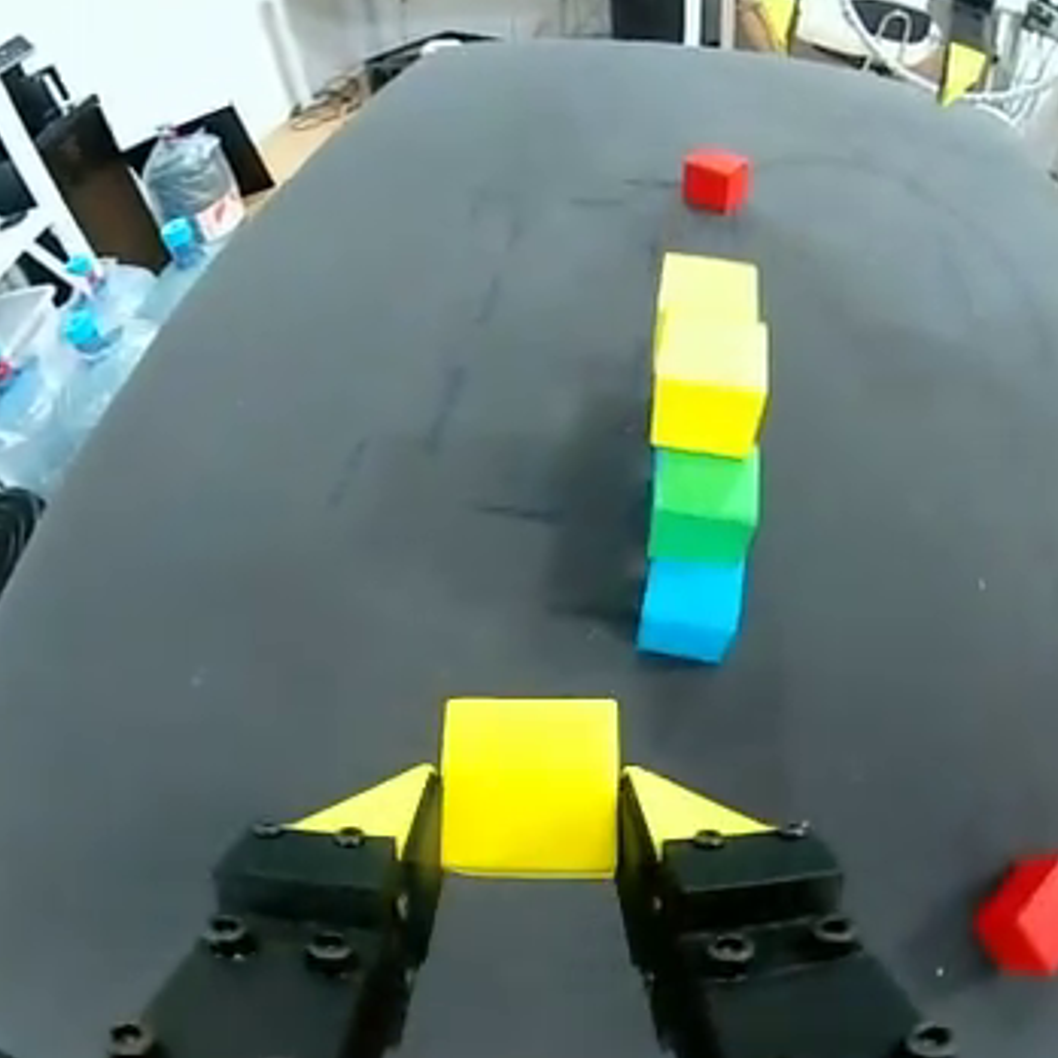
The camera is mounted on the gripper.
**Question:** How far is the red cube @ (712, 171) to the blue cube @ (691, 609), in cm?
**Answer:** Around 28.5 centimetres, point to point.

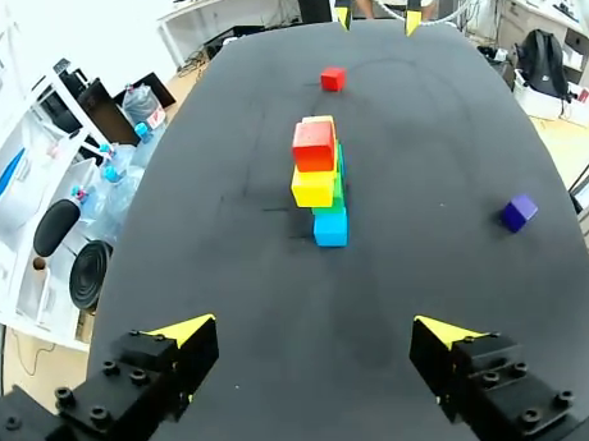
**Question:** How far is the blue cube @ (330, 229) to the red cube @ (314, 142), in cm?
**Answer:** Around 9.3 centimetres, point to point.

